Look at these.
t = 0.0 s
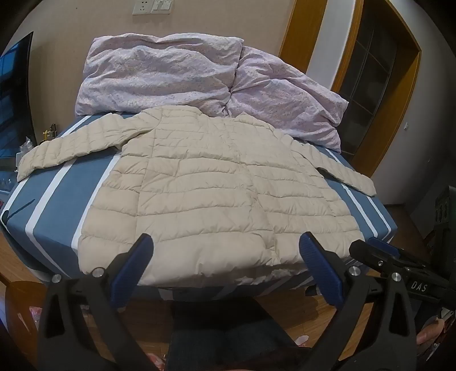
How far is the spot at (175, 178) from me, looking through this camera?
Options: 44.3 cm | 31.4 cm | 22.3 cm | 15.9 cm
31.4 cm
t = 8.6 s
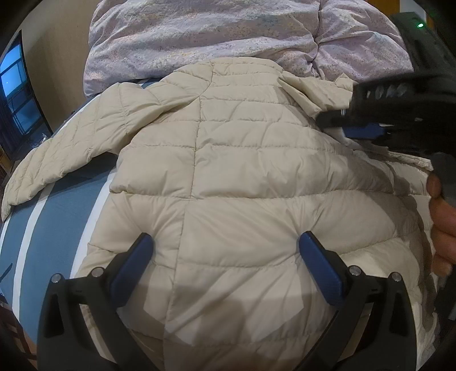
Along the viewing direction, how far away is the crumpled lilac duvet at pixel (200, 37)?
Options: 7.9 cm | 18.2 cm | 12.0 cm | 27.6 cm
27.6 cm
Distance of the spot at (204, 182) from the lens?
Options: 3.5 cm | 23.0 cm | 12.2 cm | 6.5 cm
12.2 cm
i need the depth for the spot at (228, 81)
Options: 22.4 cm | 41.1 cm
22.4 cm
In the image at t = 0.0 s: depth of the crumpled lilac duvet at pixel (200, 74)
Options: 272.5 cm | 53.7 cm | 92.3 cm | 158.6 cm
53.7 cm
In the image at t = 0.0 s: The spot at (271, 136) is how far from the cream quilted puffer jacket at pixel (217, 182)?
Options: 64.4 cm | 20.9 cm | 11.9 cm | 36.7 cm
36.7 cm
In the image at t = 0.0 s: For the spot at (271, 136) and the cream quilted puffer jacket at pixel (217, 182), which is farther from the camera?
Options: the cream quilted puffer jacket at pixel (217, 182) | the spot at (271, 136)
the spot at (271, 136)
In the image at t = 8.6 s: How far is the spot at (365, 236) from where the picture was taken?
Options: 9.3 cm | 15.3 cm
9.3 cm
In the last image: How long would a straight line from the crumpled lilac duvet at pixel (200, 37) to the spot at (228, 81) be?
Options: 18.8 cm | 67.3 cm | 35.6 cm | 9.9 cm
18.8 cm
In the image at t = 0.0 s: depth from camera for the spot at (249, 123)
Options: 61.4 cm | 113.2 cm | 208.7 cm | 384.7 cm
61.4 cm
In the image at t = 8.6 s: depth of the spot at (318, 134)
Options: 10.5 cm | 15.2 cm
15.2 cm
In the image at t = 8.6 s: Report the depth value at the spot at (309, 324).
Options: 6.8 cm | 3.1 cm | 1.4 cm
6.8 cm
